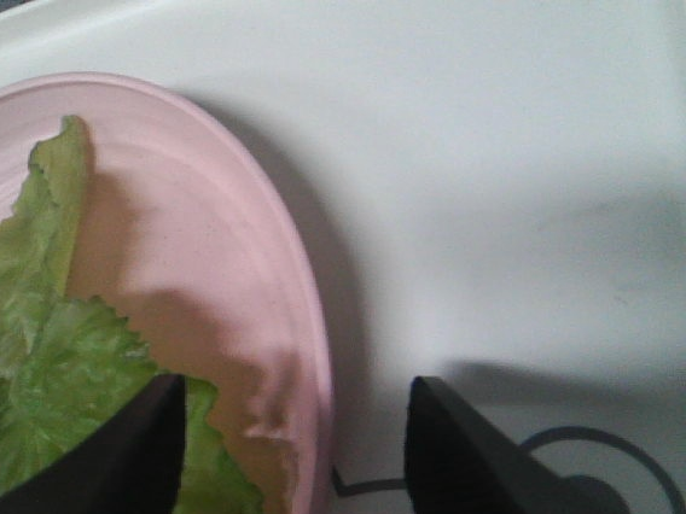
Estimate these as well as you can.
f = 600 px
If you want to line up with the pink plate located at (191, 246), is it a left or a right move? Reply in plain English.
It's left for the pink plate located at (191, 246).

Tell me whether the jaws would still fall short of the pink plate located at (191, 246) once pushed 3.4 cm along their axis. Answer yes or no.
Yes.

